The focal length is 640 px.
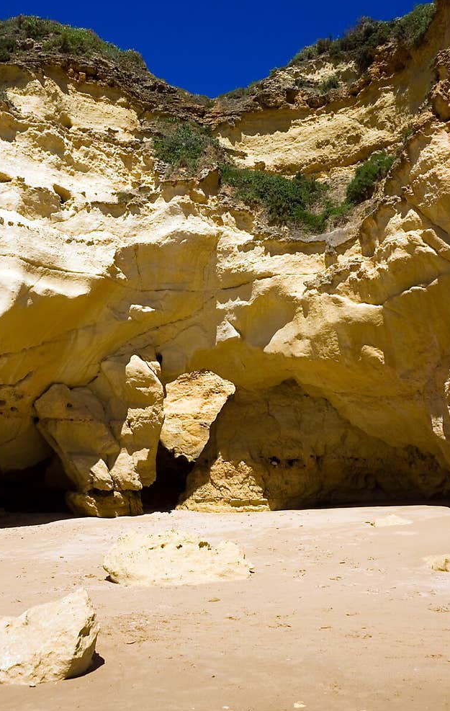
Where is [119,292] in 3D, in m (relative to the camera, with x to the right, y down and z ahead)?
(-2.10, -1.26, 12.67)

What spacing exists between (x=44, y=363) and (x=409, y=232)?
7051 millimetres

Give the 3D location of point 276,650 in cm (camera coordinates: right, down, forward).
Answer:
(29, 163, 352)

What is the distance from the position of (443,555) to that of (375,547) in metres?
0.89

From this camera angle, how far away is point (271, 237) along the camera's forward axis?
13312mm

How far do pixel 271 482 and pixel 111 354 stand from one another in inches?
168

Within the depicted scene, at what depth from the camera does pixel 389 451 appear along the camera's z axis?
1335 centimetres

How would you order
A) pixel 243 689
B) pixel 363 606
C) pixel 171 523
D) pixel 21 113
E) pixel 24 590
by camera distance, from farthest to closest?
pixel 21 113 > pixel 171 523 > pixel 24 590 > pixel 363 606 > pixel 243 689

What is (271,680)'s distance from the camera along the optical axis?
3046 mm

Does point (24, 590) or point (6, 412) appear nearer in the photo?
point (24, 590)

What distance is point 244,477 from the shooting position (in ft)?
43.9

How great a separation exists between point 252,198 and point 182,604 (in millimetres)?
10594

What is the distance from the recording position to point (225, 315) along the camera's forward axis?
527 inches

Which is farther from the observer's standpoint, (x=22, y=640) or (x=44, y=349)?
(x=44, y=349)

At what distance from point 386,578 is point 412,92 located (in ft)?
40.0

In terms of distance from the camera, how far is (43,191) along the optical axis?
12014 millimetres

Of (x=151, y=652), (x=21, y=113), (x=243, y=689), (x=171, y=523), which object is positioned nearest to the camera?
(x=243, y=689)

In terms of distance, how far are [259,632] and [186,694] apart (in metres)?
1.05

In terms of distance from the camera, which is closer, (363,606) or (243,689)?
(243,689)

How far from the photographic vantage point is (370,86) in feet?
49.8

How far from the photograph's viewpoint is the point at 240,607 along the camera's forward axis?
4.54 metres

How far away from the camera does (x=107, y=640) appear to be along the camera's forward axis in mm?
3827

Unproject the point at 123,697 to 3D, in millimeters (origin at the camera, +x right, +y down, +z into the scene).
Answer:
(-464, 1562, 2901)
